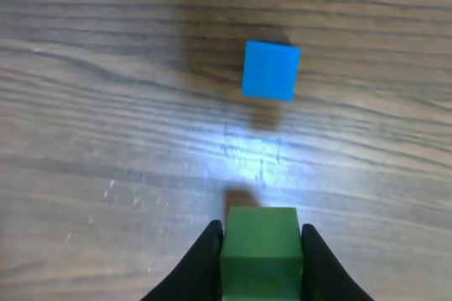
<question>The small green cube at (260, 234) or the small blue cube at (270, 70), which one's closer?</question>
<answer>The small green cube.</answer>
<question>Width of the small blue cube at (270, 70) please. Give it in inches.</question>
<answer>1.1 in.</answer>
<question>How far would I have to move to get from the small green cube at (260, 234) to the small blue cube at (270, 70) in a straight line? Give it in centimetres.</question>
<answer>8.4 cm.</answer>
